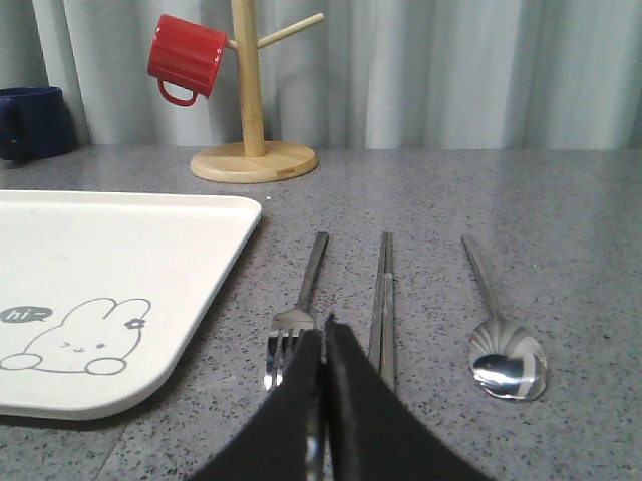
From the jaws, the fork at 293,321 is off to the left as seen in the photo.
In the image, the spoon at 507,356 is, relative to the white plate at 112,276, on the right.
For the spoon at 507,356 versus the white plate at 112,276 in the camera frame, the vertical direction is down.
